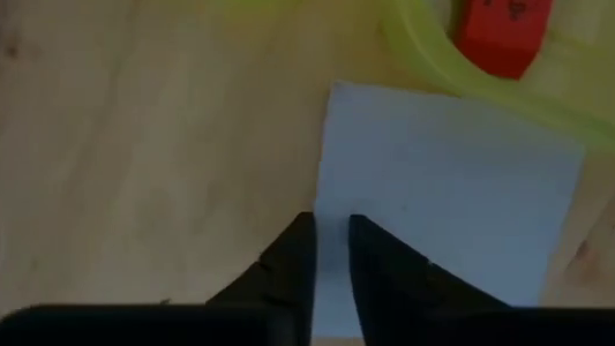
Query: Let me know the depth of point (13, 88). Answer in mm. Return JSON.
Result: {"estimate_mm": 86}
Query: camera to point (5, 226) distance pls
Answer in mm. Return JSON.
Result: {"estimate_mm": 94}
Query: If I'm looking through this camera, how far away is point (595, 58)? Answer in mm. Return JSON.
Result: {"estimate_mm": 100}
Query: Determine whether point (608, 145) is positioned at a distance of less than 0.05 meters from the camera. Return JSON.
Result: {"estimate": false}
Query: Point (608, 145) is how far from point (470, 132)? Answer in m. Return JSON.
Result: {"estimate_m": 0.04}
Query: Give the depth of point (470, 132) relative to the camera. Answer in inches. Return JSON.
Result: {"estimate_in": 4}
